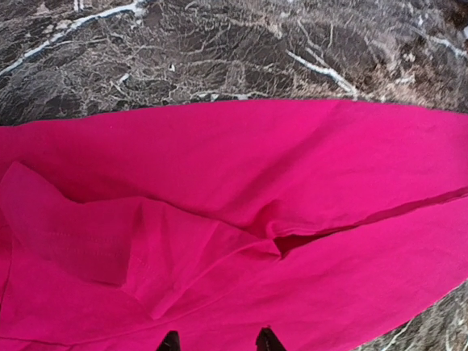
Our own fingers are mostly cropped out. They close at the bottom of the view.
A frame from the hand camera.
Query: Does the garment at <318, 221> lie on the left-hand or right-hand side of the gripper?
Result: Right.
